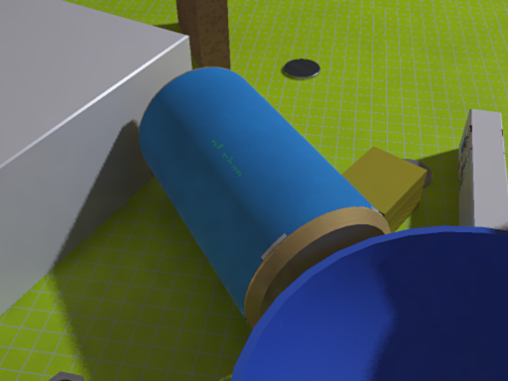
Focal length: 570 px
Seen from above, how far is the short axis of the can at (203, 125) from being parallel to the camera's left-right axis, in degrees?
27
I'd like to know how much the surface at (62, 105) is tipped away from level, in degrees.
0
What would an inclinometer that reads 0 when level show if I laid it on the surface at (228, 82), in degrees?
18
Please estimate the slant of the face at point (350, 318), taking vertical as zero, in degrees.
36
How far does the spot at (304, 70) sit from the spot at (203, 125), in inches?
6.7
